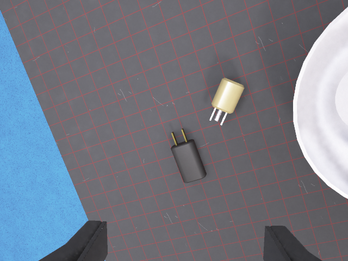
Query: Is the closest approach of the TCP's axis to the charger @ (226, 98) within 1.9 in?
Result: No
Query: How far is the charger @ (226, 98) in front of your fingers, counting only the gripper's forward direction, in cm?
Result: 15.8 cm
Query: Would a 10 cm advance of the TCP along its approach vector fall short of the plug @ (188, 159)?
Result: Yes
